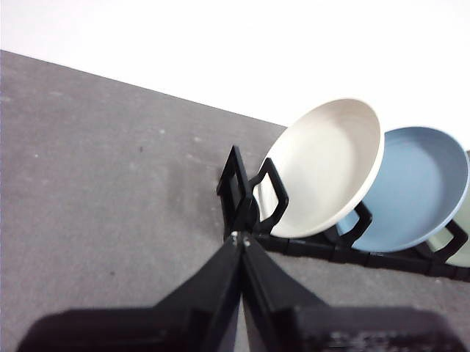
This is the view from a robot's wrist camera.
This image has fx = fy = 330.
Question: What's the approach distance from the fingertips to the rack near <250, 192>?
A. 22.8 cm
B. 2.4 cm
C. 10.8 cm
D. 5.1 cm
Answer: A

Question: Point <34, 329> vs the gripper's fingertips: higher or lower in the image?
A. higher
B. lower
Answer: B

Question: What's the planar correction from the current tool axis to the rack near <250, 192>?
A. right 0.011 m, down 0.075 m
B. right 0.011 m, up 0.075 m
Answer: A

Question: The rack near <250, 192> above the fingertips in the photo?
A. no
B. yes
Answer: B

